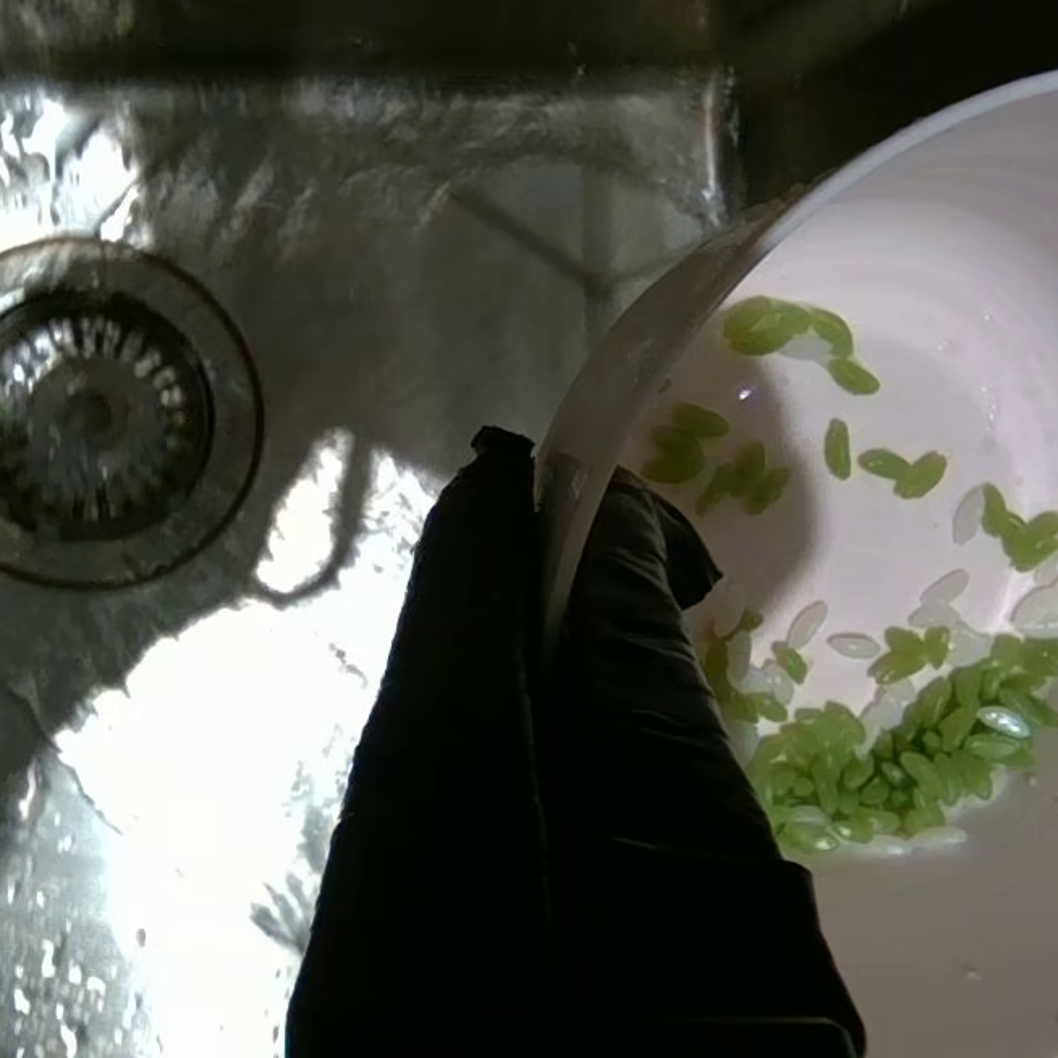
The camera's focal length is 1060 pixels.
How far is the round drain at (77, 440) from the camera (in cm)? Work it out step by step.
Physical size ~ 11.4 cm
Edges: (77, 238), (77, 584)
Size in pixels = 584 - 238 = 346 px
Depth = focal length * physical size / size in pixels = 1060 * 11.4 / 346 = 34.9 cm
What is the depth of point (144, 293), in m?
0.346
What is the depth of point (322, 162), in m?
0.347
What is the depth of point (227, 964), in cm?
39.9
